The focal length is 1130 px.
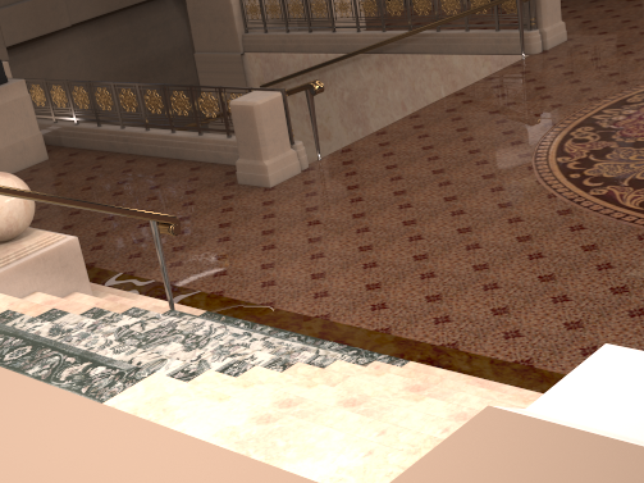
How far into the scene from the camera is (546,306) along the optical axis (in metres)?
7.52

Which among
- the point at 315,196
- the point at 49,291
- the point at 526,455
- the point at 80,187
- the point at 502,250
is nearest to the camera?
the point at 526,455

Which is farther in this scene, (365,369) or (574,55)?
(574,55)

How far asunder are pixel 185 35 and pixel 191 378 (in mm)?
21273

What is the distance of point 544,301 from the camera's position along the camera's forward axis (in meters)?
7.60

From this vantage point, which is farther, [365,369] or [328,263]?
[328,263]

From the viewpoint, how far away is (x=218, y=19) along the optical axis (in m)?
17.3

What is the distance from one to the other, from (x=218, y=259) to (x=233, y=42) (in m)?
8.58

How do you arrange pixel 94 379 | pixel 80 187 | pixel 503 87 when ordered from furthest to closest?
pixel 503 87 > pixel 80 187 > pixel 94 379

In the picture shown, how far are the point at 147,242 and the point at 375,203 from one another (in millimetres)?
2029

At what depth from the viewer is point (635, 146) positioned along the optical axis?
10.3 m

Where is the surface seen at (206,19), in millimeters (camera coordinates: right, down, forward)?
(-1759, -3326, 17491)

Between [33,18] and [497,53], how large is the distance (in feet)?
36.6

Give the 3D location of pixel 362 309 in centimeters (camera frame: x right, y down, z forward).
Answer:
(29, 48, 793)

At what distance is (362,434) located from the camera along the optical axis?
471cm

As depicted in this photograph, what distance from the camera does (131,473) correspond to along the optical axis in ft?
14.5

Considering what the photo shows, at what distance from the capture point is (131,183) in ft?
38.6

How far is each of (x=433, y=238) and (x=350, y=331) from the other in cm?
162

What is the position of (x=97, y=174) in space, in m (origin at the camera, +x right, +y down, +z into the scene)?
(-2.44, -0.72, 12.32)

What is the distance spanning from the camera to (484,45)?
14.5m

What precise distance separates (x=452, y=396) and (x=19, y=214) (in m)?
3.50

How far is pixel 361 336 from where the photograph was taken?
296 inches

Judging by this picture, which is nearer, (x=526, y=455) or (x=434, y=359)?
(x=526, y=455)
